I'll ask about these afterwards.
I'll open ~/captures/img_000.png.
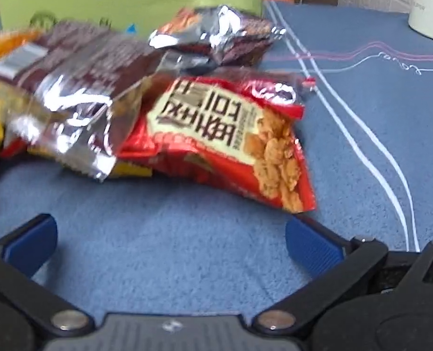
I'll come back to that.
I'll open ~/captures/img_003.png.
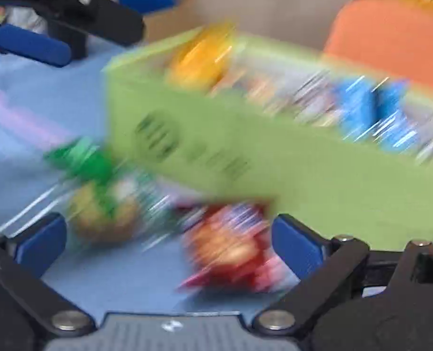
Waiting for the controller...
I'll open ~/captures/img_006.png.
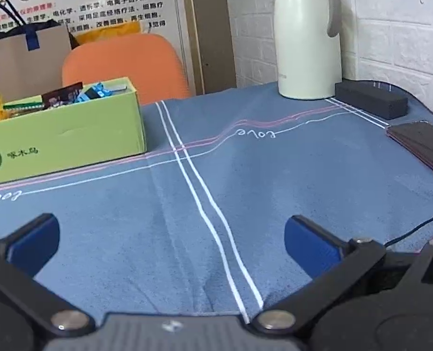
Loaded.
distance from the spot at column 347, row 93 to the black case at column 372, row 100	6.9 cm
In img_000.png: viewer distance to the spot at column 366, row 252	8.7 cm
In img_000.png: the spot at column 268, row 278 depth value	14.2 cm
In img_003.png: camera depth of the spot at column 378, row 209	22.6 cm
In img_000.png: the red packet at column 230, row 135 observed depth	17.0 cm
